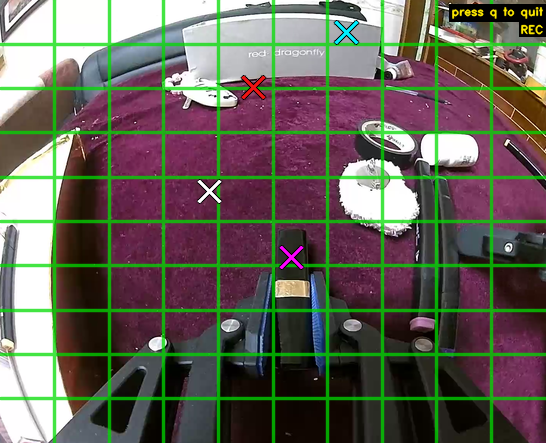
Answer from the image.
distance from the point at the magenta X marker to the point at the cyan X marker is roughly 0.323 meters
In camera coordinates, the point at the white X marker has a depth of 0.171 meters.
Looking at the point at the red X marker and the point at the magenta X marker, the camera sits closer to the point at the magenta X marker.
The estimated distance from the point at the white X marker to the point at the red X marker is 0.196 meters.
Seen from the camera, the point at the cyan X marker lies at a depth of 0.243 meters.
